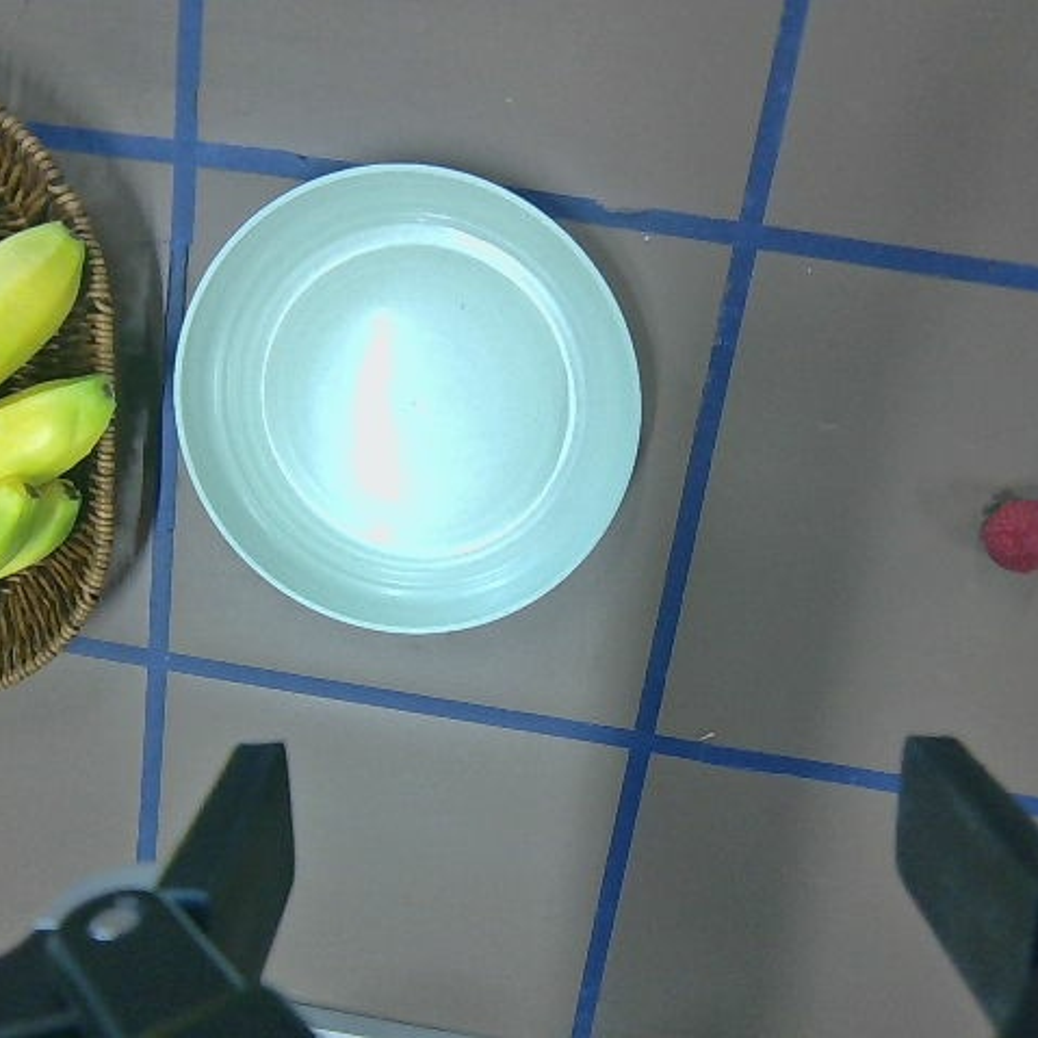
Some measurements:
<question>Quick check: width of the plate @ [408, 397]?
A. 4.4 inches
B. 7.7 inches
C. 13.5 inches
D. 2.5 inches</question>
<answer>B. 7.7 inches</answer>
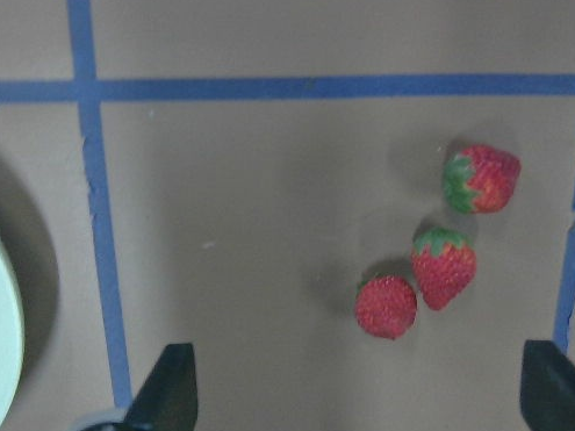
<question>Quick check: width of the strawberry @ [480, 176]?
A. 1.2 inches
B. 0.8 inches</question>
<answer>A. 1.2 inches</answer>
